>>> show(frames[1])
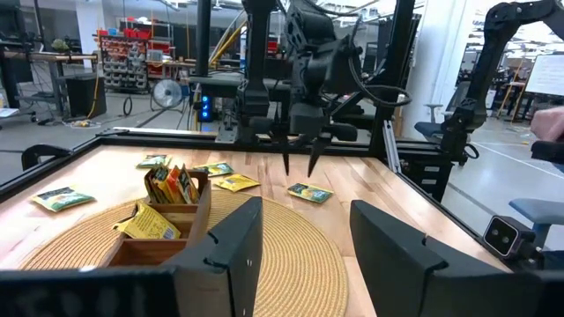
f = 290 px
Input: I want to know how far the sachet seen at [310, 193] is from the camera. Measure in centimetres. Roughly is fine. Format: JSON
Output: {"answer_cm": 53}
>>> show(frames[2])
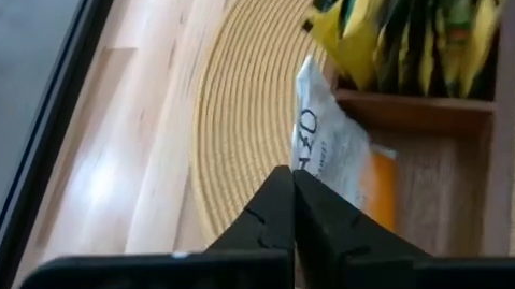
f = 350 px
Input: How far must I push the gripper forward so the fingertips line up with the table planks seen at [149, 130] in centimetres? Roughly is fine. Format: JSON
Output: {"answer_cm": 15}
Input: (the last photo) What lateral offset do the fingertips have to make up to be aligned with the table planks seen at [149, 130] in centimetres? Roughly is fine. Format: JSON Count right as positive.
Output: {"right_cm": -10}
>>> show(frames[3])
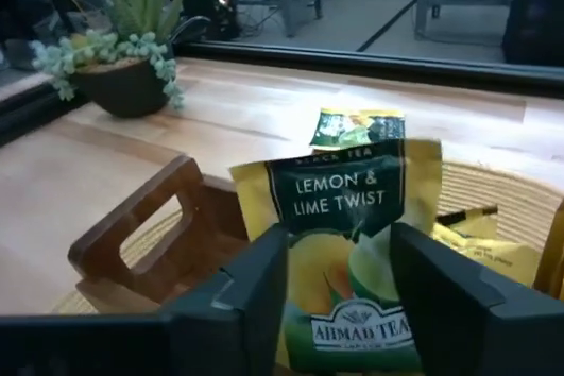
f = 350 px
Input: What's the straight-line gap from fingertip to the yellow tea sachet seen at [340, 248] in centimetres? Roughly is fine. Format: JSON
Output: {"answer_cm": 1}
